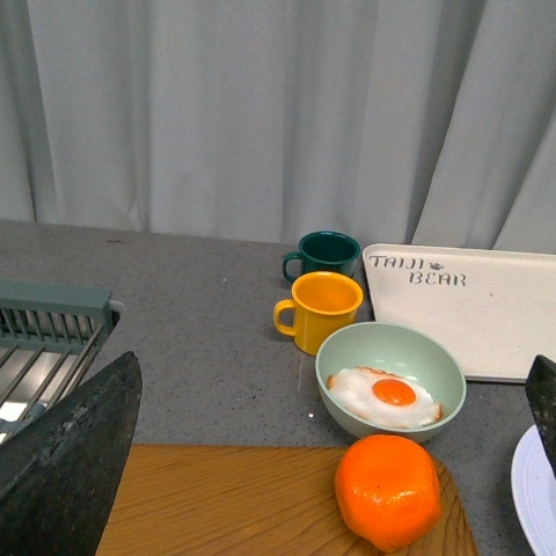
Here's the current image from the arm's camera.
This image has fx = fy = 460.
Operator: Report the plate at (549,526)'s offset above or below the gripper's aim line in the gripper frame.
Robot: 25.0 cm down
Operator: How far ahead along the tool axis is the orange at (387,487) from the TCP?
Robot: 12.1 cm
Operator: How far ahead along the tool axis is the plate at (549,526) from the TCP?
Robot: 12.0 cm
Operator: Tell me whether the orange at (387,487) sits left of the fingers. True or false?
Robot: False
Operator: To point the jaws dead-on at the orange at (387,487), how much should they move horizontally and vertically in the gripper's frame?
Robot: 5.7 cm right and 20.6 cm down
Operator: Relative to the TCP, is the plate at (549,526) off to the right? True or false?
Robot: True
